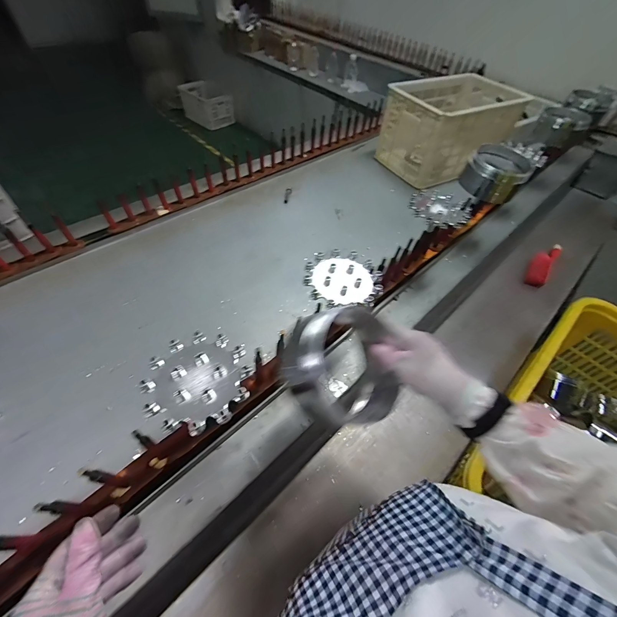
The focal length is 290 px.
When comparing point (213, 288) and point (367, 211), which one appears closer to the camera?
point (213, 288)

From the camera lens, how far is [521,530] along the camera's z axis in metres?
0.221

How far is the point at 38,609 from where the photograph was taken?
0.796ft

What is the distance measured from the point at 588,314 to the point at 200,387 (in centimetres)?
108.9

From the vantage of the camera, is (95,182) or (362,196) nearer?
(362,196)

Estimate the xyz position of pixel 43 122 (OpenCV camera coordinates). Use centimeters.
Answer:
(-176.8, -124.5, 196.6)

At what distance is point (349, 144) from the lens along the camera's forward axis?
1.302 m

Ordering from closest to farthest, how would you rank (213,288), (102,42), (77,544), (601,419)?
(77,544)
(213,288)
(601,419)
(102,42)

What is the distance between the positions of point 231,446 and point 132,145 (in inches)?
100.14

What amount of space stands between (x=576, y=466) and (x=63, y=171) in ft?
9.762

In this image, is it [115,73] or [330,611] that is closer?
[330,611]

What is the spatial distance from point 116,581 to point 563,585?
40.0cm

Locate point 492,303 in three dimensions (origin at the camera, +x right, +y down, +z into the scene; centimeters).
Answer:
(65.4, -1.8, 104.8)

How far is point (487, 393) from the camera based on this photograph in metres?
0.364

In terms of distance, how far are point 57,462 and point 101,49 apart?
2579mm

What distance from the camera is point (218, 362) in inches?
17.51

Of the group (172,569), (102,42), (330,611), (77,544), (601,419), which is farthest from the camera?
(102,42)

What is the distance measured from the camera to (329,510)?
65.4cm

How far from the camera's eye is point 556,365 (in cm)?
106.6

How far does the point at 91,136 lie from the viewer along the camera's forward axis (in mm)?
2103

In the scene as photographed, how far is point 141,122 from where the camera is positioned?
7.265ft

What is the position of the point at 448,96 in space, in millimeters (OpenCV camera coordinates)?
(536, -814, 1127)

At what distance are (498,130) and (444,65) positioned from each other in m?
1.219
